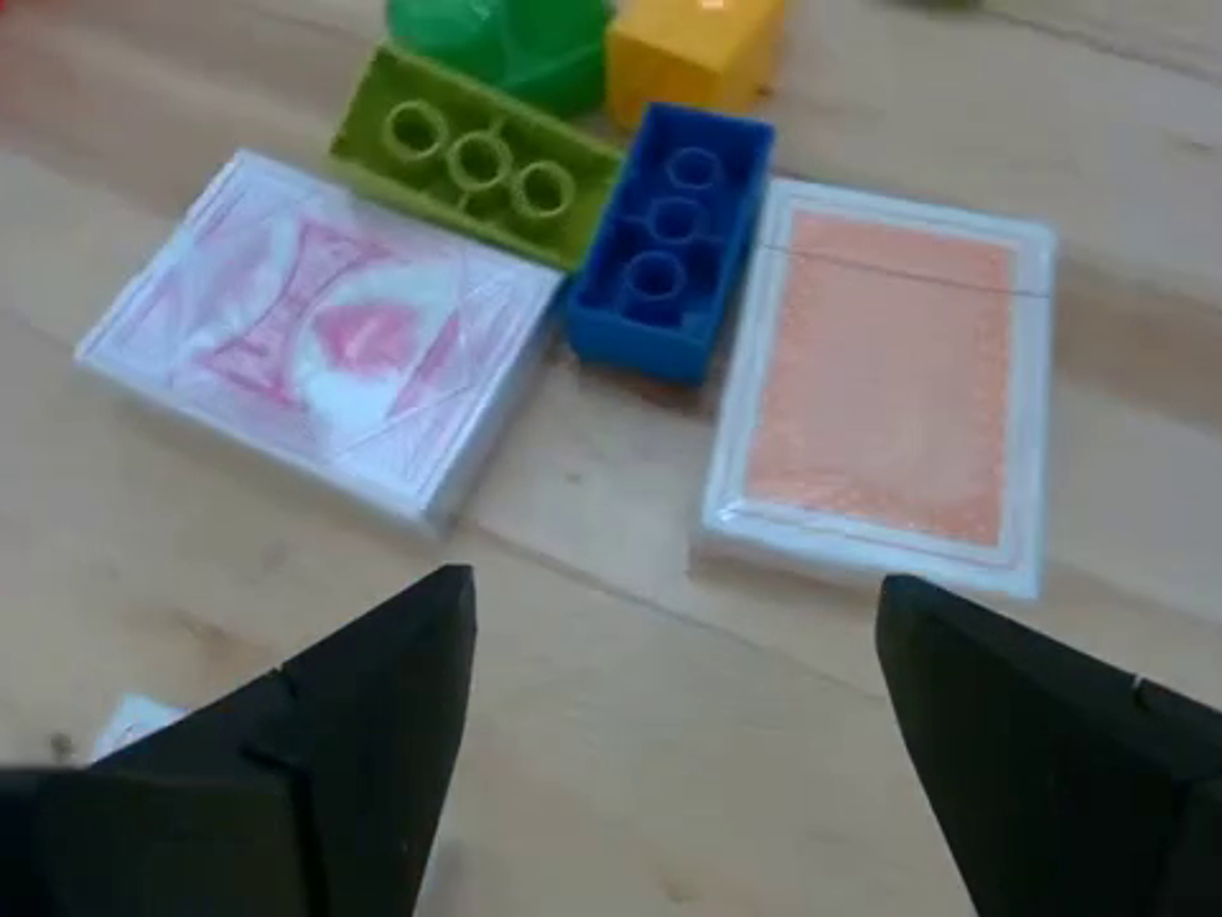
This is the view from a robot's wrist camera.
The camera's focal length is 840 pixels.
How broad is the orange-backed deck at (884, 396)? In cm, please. 6.8
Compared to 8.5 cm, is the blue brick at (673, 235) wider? Nope
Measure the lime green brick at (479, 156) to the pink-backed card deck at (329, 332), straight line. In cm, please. 5.6
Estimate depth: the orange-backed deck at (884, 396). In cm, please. 17.7
